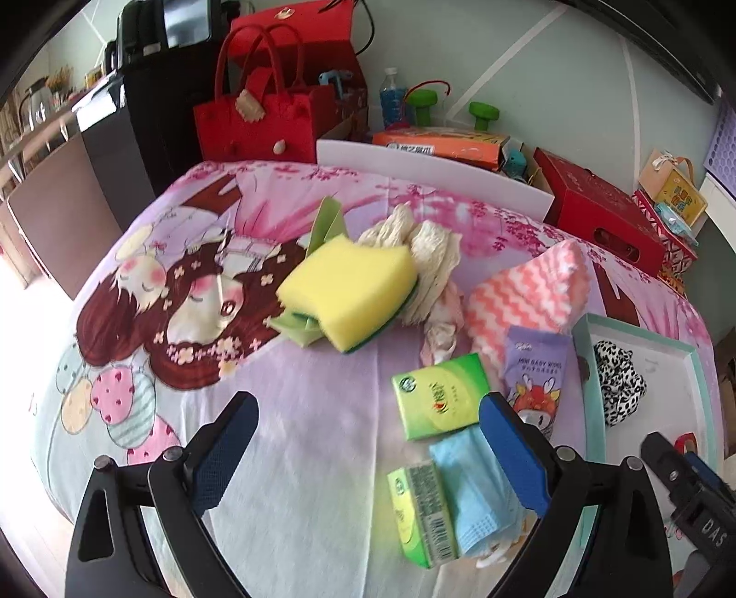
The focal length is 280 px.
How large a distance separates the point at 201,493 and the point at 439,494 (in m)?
0.121

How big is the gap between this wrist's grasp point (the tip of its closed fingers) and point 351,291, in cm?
6.7

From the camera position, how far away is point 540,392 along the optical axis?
0.182m

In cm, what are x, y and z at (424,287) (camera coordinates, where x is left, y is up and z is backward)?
(-4.2, 2.1, -20.0)

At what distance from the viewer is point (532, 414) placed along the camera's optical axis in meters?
0.176

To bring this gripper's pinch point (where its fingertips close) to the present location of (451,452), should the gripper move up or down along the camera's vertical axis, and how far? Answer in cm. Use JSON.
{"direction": "down", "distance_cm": 5.4}

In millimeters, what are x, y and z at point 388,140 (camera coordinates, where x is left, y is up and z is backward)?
(-40, 324, -447)

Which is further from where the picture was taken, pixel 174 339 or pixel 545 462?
pixel 174 339

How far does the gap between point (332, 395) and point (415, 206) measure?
0.269 meters

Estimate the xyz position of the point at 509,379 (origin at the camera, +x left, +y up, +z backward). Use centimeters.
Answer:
(-10.6, -4.7, -18.8)

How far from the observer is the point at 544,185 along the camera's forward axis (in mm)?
403

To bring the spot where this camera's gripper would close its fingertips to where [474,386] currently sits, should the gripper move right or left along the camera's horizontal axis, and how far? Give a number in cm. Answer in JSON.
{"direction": "right", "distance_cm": 7.3}

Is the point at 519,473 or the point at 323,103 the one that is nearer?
the point at 519,473

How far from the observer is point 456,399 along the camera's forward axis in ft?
0.579

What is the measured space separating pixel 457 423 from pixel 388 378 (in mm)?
66

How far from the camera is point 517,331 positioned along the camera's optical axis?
0.195 metres

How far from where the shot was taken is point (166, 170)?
44.5cm

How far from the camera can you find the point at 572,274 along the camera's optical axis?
135mm

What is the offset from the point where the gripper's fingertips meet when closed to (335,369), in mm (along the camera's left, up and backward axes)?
(24, -6, -85)

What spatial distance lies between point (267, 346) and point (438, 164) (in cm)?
36.9

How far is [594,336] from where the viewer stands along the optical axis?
0.805 feet

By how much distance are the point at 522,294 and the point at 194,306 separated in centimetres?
30.0

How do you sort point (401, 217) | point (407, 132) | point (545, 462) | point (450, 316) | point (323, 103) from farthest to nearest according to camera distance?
point (407, 132), point (323, 103), point (401, 217), point (450, 316), point (545, 462)

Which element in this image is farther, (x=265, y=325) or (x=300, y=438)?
(x=265, y=325)

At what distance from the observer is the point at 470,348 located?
221 mm

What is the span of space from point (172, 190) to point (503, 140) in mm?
579

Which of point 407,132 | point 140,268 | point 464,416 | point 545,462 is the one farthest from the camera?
point 407,132
